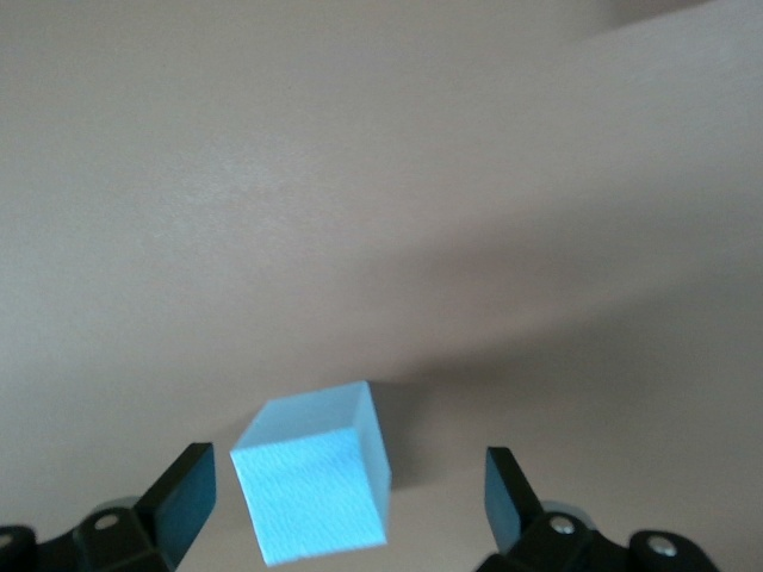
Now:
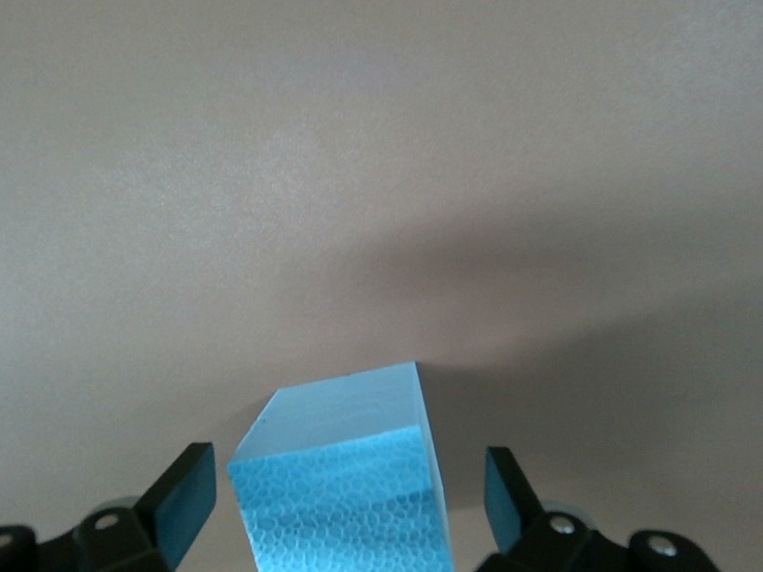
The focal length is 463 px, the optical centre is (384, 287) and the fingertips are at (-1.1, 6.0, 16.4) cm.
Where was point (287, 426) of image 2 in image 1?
[282, 424]
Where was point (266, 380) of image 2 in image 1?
[261, 390]
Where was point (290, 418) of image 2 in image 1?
[282, 420]
